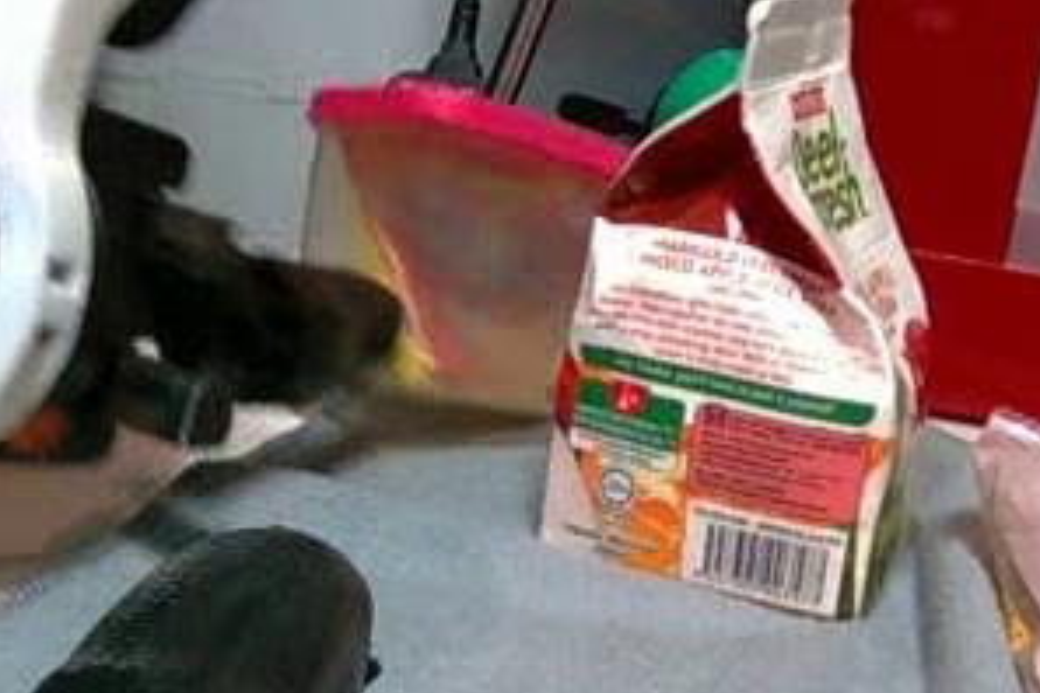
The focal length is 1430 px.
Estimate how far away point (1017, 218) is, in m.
0.448
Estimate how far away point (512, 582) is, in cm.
26.3
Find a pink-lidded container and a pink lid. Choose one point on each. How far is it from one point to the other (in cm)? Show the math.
Pink-lidded container: at (453, 197), depth: about 31.5 cm
Pink lid: at (407, 96), depth: about 30.0 cm
Difference in the image plane: about 2.0 cm
Depth difference = 31.5 - 30.0 = 1.5 cm
Total distance = sqrt(difference in the image plane^2 + depth difference^2) = sqrt(2.0^2 + 1.5^2) = 2.5 cm
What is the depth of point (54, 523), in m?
0.258
